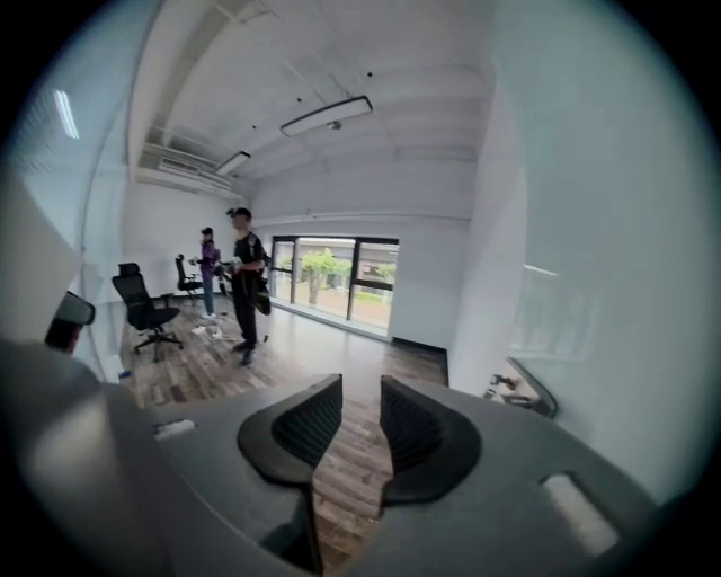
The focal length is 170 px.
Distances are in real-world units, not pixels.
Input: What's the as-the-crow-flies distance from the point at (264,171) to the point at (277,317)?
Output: 3.5 m
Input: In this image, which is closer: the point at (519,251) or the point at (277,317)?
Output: The point at (519,251)
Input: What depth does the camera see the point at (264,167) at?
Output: 3.1 m
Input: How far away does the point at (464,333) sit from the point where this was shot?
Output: 1.6 m
